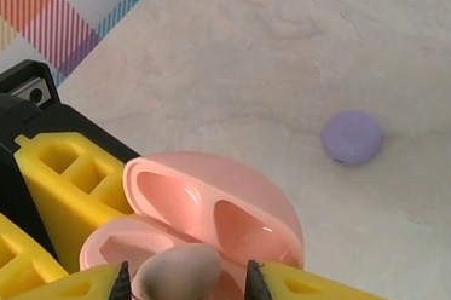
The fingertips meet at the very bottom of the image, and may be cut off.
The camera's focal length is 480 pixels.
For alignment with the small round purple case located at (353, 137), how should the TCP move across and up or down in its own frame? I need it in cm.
Right 14.4 cm, then down 12.5 cm.
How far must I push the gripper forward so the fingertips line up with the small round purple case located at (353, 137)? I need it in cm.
About 28.0 cm.
